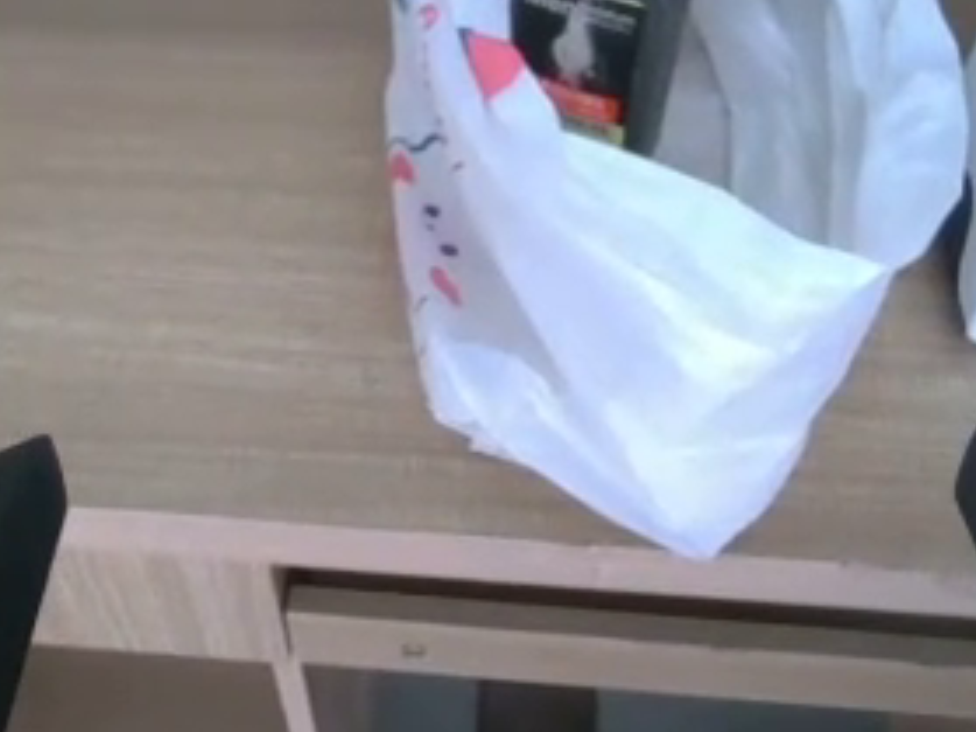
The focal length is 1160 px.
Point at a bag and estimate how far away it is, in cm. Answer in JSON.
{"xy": [680, 222], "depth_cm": 28.6}
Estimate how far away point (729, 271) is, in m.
0.285
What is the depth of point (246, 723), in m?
0.931
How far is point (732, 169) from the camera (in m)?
0.450
